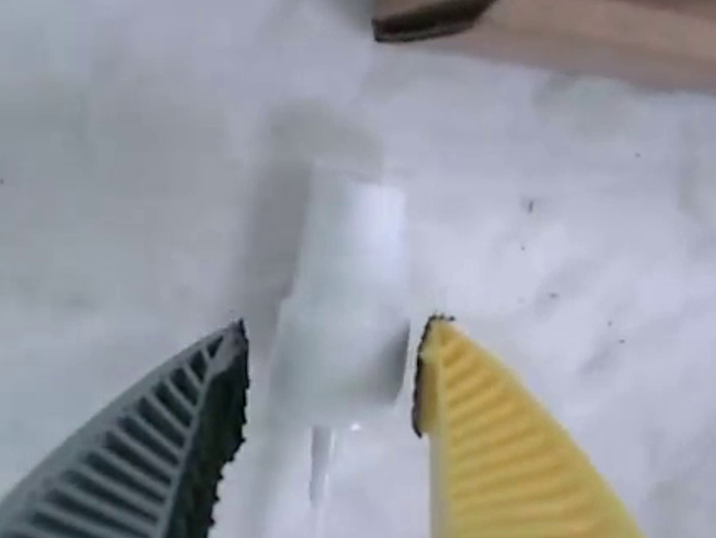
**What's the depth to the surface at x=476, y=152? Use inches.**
Approximately 6.0 in.

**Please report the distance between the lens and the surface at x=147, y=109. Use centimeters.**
It's 13.9 cm away.

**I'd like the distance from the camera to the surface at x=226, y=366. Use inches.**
The surface at x=226, y=366 sits about 4.7 in away.

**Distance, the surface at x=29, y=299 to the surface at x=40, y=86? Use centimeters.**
I get 4.0 cm.

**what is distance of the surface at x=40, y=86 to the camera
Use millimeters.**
134 mm or so.

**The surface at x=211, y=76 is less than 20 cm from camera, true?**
yes

